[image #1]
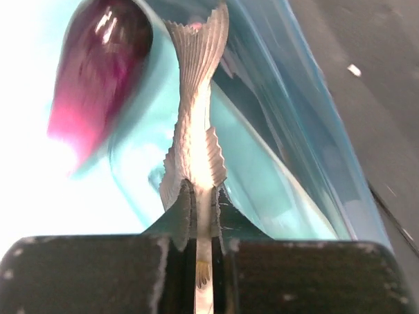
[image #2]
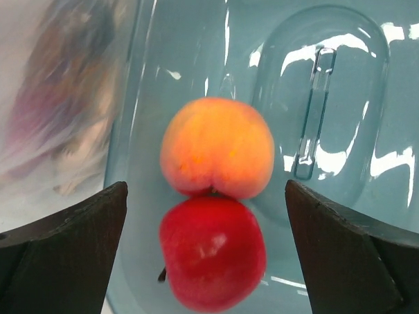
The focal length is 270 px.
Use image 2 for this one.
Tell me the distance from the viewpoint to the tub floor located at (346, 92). 21.1 centimetres
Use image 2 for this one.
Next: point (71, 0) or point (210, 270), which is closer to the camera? point (210, 270)
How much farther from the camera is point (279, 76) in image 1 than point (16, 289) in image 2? 10.5 centimetres
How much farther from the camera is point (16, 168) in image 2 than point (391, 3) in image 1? 13.6 centimetres
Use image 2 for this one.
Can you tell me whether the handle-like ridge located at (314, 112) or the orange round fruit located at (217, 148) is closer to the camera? the orange round fruit
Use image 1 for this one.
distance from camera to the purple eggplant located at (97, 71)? 15.5 centimetres
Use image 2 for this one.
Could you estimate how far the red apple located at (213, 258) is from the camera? 16.2 centimetres
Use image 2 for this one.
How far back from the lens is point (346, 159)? 21.1 centimetres
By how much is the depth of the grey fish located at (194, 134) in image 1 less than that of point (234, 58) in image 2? 10.2 centimetres
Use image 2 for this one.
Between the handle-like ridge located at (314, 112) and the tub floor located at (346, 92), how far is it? 2.8 centimetres
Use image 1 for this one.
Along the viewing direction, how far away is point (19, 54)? 18.8 centimetres
